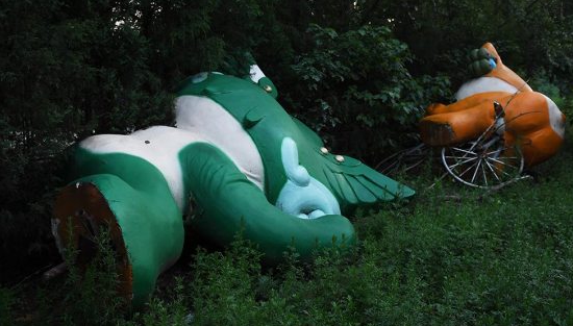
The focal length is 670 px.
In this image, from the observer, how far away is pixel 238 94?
553 centimetres

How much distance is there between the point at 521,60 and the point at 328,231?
6.27 metres

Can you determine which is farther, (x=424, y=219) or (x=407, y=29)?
(x=407, y=29)

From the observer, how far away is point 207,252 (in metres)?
5.09

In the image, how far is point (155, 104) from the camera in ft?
17.3

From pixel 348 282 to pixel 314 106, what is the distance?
11.6 ft

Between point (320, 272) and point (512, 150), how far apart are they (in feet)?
13.6

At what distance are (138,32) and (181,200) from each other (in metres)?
1.39

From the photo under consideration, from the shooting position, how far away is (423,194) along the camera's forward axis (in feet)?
21.3

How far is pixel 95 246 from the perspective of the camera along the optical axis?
12.8ft

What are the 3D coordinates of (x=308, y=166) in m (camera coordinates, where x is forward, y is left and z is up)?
(5.47, -0.18, -0.03)

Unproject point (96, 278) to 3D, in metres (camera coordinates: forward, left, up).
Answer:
(3.69, 1.04, -0.63)

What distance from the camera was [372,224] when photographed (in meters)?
5.50

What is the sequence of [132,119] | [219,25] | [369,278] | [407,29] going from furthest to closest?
[407,29] → [219,25] → [132,119] → [369,278]

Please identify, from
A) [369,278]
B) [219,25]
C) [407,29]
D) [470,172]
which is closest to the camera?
[369,278]

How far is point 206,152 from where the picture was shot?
4872mm

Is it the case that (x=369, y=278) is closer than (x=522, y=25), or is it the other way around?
(x=369, y=278)

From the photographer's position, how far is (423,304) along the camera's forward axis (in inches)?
147

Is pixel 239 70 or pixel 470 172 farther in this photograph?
pixel 470 172

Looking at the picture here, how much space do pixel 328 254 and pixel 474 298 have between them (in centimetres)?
110

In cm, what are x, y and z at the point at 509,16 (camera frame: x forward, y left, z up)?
(974, -328, 215)

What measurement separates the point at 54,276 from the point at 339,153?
4068mm

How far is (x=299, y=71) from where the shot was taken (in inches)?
277
